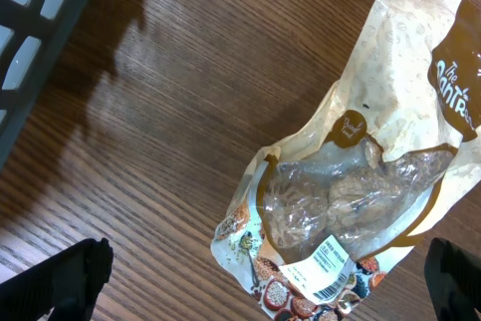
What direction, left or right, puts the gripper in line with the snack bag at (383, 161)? right
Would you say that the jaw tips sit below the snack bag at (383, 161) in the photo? yes
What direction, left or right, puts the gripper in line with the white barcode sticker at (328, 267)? right
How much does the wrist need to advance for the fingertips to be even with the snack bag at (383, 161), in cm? around 9.0 cm
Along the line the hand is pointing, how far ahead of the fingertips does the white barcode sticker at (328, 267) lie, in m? around 0.070 m
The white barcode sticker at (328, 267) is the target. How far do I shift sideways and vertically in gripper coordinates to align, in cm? 3.7 cm to the right; 8.0 cm down
